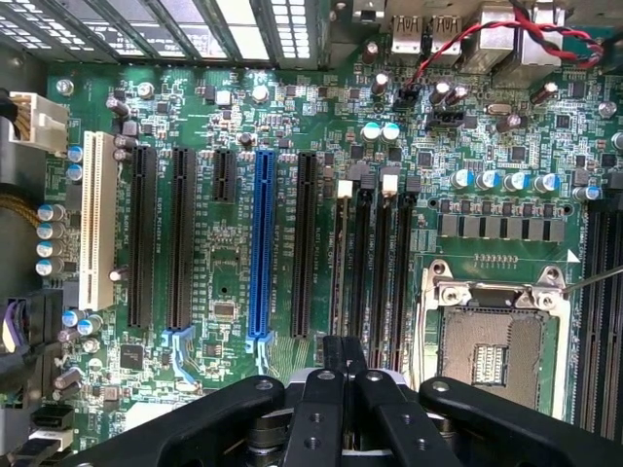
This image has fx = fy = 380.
> Estimate the camera's range to the point at (224, 176).
18.3 cm.
> What is the distance between the camera and the empty processor socket near (496, 349)?
19.0 cm.
> Which is further into the scene, the point at (411, 114) or the point at (448, 387)?
The point at (411, 114).
> Find the distance between the point at (368, 276) and the camera.
19.1 cm.
> Measure the straight-line distance from the empty processor socket near (496, 349) to the point at (494, 233).
5.9 cm.
